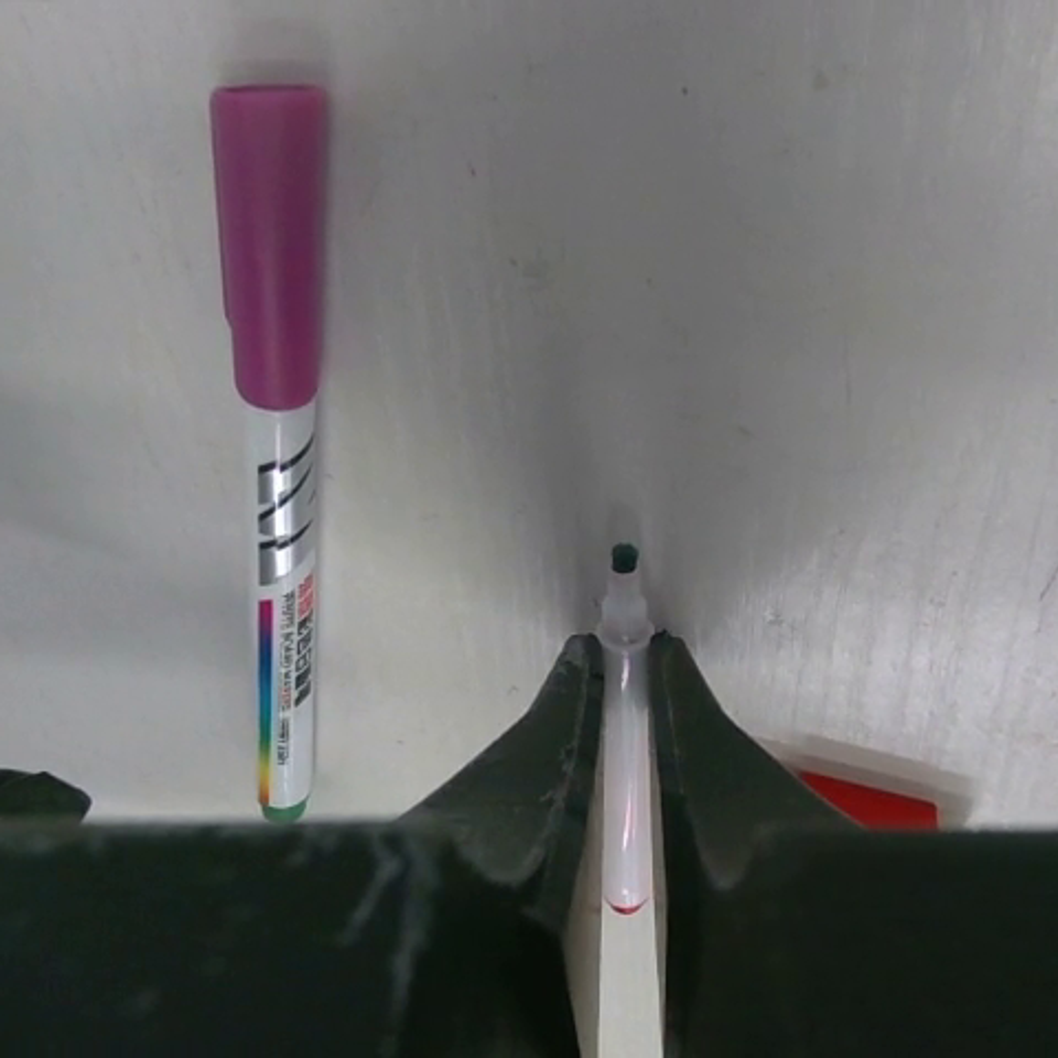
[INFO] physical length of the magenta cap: 4 centimetres.
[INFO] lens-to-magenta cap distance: 10 centimetres.
